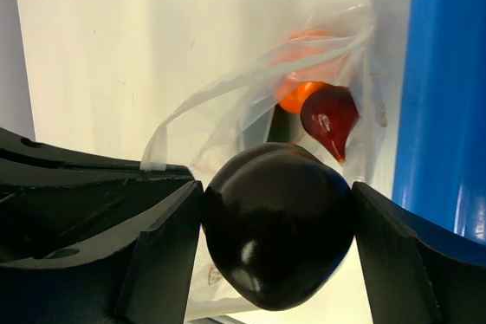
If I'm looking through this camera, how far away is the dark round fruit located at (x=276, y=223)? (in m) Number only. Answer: 0.119
